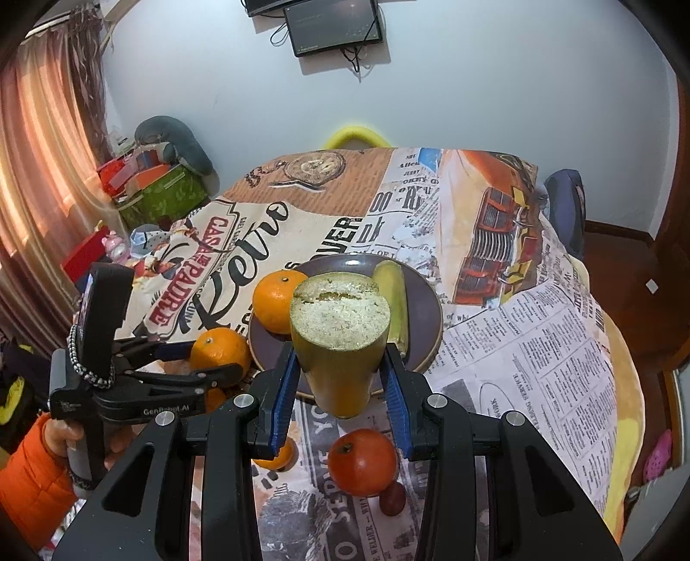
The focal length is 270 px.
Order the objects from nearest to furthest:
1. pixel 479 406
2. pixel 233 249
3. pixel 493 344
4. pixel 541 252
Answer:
pixel 479 406 → pixel 493 344 → pixel 541 252 → pixel 233 249

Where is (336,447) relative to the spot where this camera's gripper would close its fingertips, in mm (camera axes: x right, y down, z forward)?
(-1, 73, 29)

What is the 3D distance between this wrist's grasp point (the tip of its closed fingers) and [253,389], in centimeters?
5.3

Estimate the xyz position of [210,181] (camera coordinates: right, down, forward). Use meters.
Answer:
(-0.813, -0.668, 1.486)

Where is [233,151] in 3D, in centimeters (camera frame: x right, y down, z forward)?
(-59.4, -77.4, 131.4)

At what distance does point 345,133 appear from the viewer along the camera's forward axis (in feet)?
3.67

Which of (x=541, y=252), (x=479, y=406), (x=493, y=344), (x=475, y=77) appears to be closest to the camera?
(x=479, y=406)

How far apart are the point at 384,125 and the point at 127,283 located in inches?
49.35

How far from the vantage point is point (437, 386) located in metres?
0.20

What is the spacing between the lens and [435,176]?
1.374ft

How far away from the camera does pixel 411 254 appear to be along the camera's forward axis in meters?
0.33

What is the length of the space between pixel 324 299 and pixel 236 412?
2.04 inches

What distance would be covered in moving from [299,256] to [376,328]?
11.69 inches

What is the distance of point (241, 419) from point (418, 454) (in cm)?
5.3

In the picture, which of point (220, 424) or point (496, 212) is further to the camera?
point (496, 212)

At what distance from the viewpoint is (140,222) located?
48.30 inches

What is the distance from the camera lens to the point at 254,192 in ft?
1.66

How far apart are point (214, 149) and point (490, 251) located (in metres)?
1.57

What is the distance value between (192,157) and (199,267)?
1285 millimetres

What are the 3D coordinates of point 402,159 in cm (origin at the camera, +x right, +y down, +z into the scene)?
(13.5, -26.0, 49.7)

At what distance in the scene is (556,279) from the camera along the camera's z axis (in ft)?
0.80

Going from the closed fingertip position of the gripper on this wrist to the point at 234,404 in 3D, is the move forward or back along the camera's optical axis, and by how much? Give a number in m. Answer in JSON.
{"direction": "back", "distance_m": 0.055}

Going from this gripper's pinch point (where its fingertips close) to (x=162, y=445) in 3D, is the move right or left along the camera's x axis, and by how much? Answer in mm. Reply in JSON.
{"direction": "left", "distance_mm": 49}

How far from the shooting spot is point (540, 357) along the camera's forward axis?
0.620 feet

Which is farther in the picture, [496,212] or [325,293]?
[496,212]

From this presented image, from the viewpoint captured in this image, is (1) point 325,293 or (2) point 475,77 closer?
(1) point 325,293

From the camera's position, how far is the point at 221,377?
19.7cm
